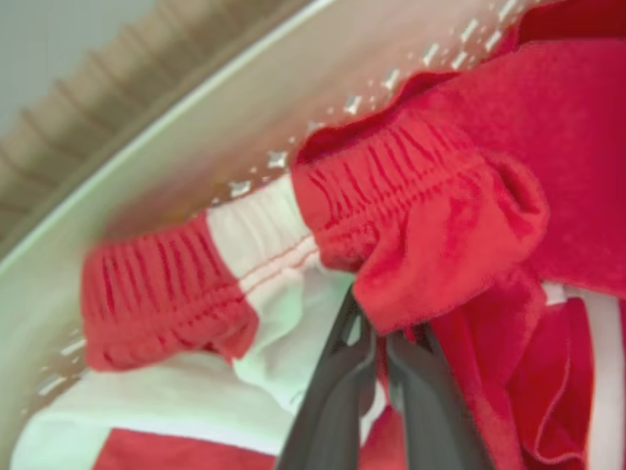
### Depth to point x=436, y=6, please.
Maybe 4.1 in.

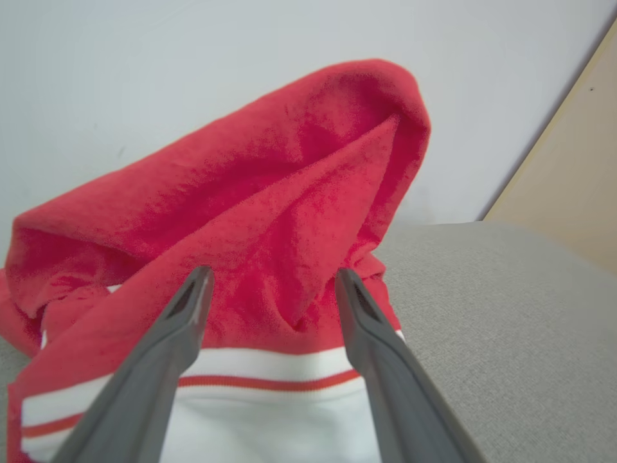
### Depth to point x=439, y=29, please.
Maybe 21.4 in.

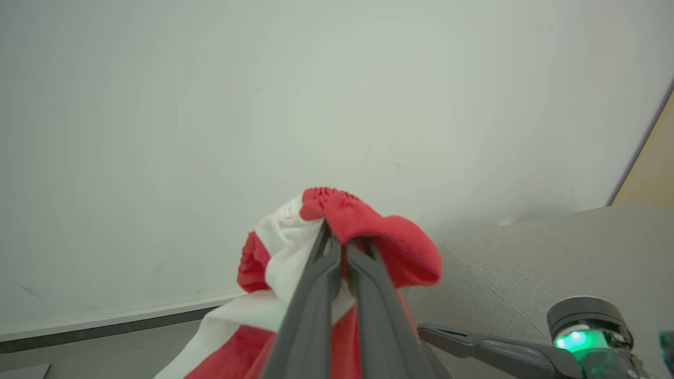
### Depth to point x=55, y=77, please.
Maybe 16.1 in.

